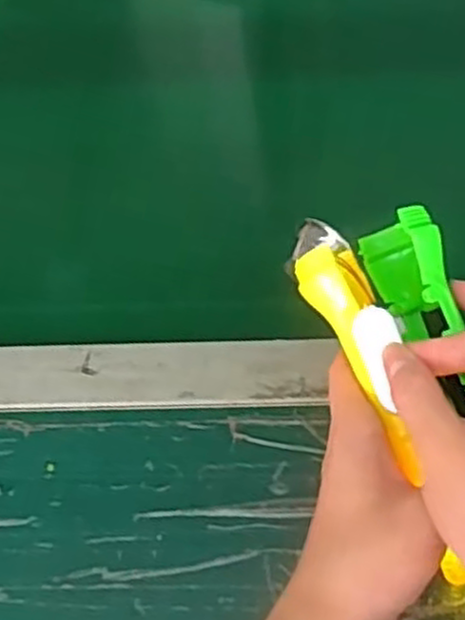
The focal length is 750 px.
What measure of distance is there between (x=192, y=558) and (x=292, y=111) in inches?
23.30

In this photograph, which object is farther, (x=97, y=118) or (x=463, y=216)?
(x=463, y=216)

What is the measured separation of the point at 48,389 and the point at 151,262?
47.2 centimetres

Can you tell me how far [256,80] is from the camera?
31.78 inches

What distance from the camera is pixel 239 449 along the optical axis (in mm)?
409

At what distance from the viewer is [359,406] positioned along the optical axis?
0.346 m

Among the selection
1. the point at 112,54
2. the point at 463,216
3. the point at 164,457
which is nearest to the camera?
the point at 164,457

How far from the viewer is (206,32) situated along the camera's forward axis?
75.9cm

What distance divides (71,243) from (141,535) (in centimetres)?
53.1

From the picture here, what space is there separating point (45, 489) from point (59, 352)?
3.12 inches

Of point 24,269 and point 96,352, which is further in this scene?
point 24,269

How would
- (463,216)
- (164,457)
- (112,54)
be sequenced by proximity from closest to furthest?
(164,457) → (112,54) → (463,216)

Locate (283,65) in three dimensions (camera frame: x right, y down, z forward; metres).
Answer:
(0.058, -0.274, 0.820)

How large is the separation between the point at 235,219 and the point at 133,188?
0.123 metres

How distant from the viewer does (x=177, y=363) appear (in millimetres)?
438

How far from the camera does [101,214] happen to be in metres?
0.861

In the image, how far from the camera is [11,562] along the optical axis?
0.390 m

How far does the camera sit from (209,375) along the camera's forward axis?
43.1cm

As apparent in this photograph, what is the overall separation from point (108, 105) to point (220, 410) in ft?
1.614

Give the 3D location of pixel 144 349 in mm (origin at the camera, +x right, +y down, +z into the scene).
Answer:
(-51, 22, 446)

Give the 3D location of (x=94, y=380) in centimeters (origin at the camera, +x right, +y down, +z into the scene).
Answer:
(-7.8, 3.9, 43.9)

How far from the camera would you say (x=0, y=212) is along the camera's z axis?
82.4 centimetres

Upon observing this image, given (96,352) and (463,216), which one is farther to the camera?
(463,216)
